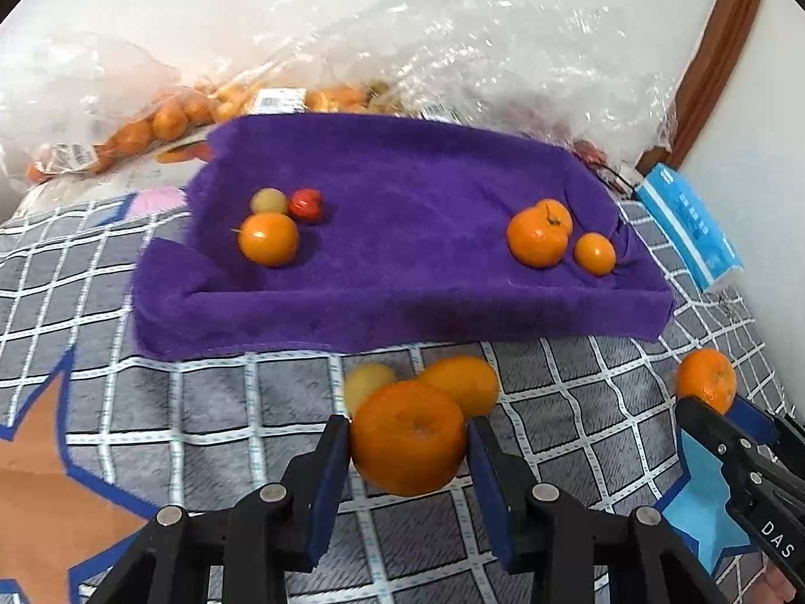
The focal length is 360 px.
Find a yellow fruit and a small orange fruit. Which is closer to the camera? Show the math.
Yellow fruit: pixel (366, 378), depth ≈ 15.3 cm
Small orange fruit: pixel (408, 440), depth ≈ 10.6 cm
Comparison: 10.6 < 15.3
Closer: small orange fruit
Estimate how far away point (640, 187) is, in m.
0.348
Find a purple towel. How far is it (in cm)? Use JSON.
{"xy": [408, 260], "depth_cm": 22.0}
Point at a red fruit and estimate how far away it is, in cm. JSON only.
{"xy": [305, 205], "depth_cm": 20.6}
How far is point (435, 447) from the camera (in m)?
0.106
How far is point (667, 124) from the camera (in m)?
0.341
